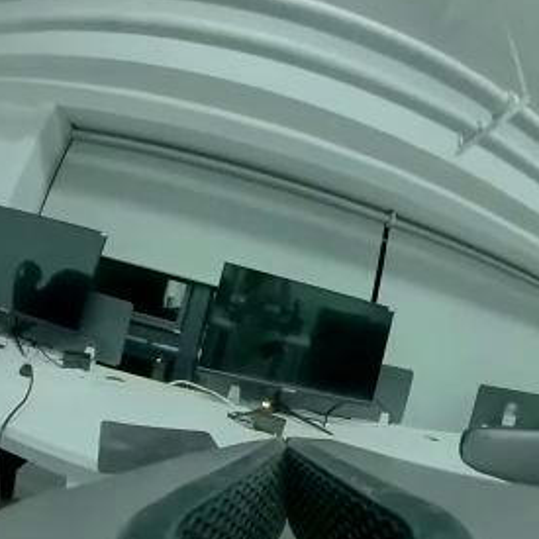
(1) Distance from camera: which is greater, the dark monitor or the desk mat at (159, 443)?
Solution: the dark monitor
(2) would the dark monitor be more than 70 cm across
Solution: no
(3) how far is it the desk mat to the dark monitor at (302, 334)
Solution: around 53.2 cm
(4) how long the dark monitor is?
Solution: around 60.7 cm
